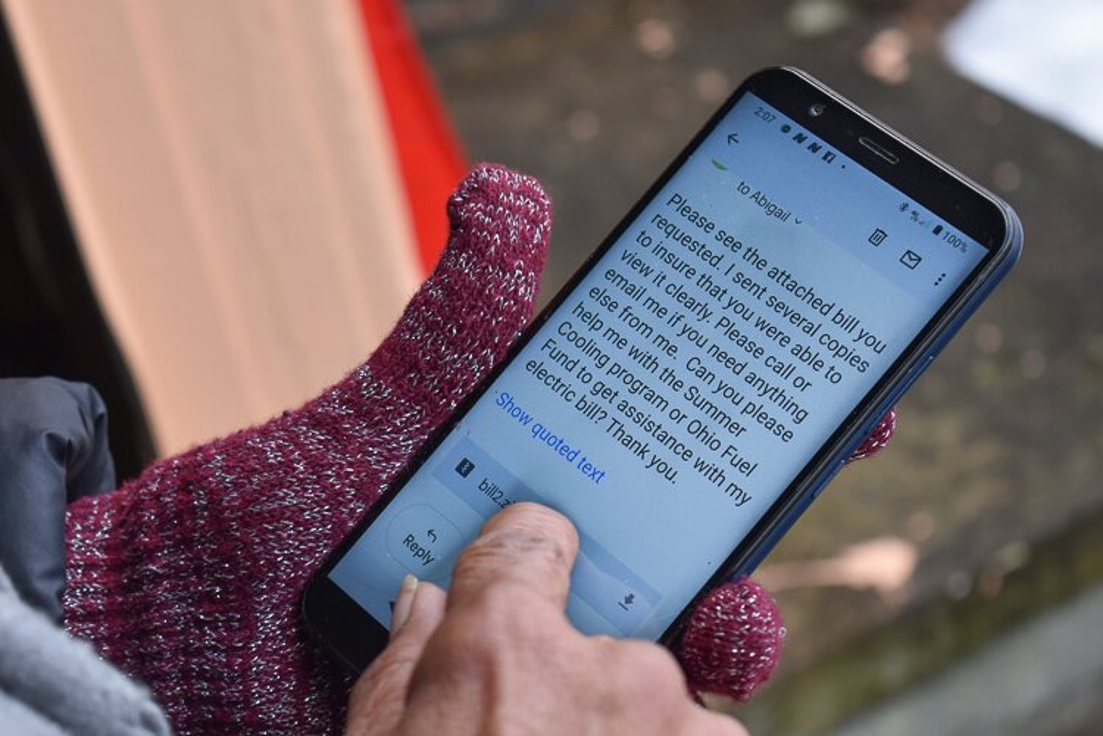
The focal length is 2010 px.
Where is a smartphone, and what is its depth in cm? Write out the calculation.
Pixel: (697, 368)
Endpoints: (338, 657), (939, 162)
Apparent size = sqrt((939 - 338)^2 + (657 - 162)^2) = 779 px
Physical size: about 14.3 cm
Depth = focal length * physical size / apparent size = 2010 * 14.3 / 779 = 36.9 cm
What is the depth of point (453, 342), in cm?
38.4
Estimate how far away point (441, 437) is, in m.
0.377
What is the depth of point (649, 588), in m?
0.360
